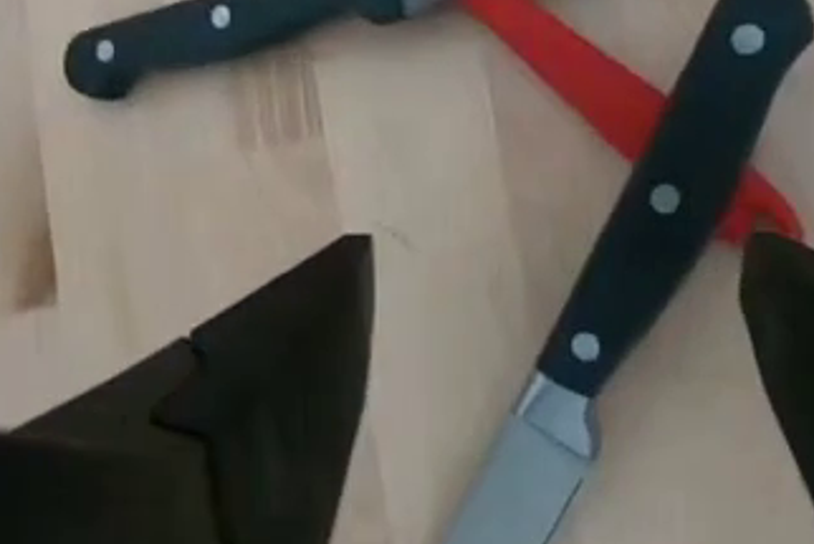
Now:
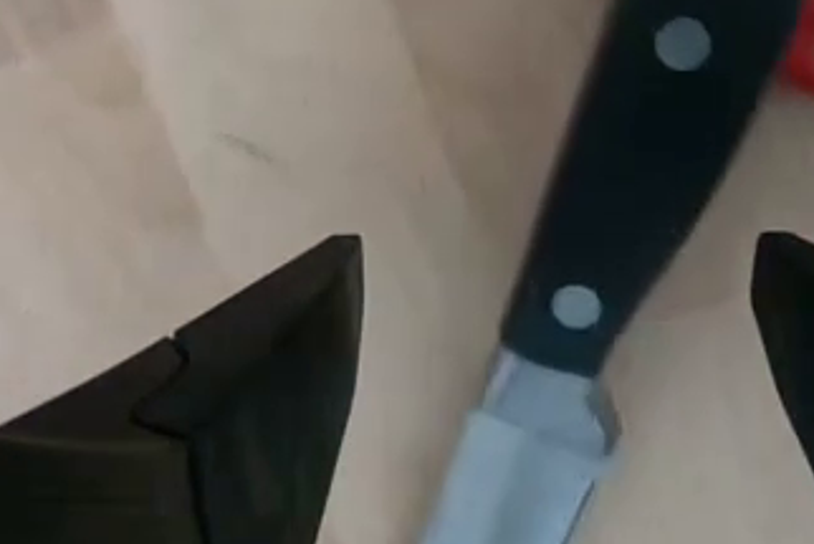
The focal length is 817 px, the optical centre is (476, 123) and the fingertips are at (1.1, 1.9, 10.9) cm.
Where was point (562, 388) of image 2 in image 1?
[569, 403]
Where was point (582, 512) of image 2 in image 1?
[570, 504]
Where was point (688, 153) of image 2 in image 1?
[664, 259]
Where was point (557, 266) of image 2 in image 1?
[578, 319]
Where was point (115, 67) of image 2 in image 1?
[317, 166]
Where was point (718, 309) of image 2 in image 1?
[677, 381]
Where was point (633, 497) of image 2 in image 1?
[611, 507]
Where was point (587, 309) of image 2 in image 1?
[592, 349]
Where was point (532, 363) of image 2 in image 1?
[553, 383]
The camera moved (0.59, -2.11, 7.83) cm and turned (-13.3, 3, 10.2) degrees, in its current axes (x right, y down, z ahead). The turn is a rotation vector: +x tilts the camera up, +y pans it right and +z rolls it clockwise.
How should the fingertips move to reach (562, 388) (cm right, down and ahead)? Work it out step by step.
Match in image 1: (569, 403)
Lens distortion: small
Without the rotation = (569, 403) rotated by (13.3, -3, -10.2) degrees = (552, 188)
Disparity in y = 188 − 388 = -200 px
Pixels from centre = 188 − 123 = 65 px
Depth = (focal length × move down − pixels from centre × move ahead) ÷ disparity = (817 × (-2.11) − 65 × 7.83) ÷ (-200) = (-1723.87 − 508.95) ÷ (-200) = -2232.82 ÷ (-200) = 11.2 cm
Right of the camera = (x − centre x) × depth ÷ focal length = (562 − 476) × 11.2 ÷ 817 = 1.2 cm
Down from the camera = (y − centre y) × depth ÷ focal length = (388 − 123) × 11.2 ÷ 817 = 3.6 cm
From the fingertips = (right, down, depth) − fingertips = (1.2, 3.6, 11.2) − (1.1, 1.9, 10.9) = (0.1, 1.7, 0.3) cm
If I closed now, would that point be between the fingertips? maybe
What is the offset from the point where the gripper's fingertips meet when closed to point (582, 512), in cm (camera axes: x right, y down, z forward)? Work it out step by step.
Match in image 1: (570, 504)
Lens distortion: small
Without the rotation = (570, 504) rotated by (13.3, -3, -10.2) degrees = (566, 275)
Disparity in y = 275 − 512 = -237 px
Pixels from centre = 275 − 123 = 152 px
Depth = (focal length × move down − pixels from centre × move ahead) ÷ disparity = (817 × (-2.11) − 152 × 7.83) ÷ (-237) = (-1723.87 − 1190.16) ÷ (-237) = -2914.03 ÷ (-237) = 12.3 cm
Right of the camera = (x − centre x) × depth ÷ focal length = (582 − 476) × 12.3 ÷ 817 = 1.6 cm
Down from the camera = (y − centre y) × depth ÷ focal length = (512 − 123) × 12.3 ÷ 817 = 5.9 cm
From the fingertips = (right, down, depth) − fingertips = (1.6, 5.9, 12.3) − (1.1, 1.9, 10.9) = (0.5, 4.0, 1.4) cm
If I closed now, would that point be between the fingertips? no
